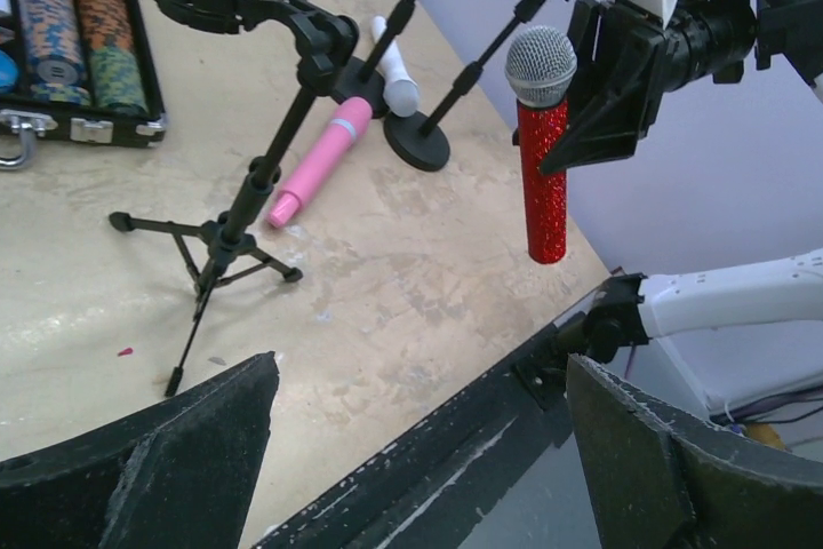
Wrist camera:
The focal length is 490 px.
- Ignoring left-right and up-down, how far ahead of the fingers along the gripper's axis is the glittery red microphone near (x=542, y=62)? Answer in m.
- 0.263 m
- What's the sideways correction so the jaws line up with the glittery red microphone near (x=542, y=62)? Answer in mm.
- right by 76 mm
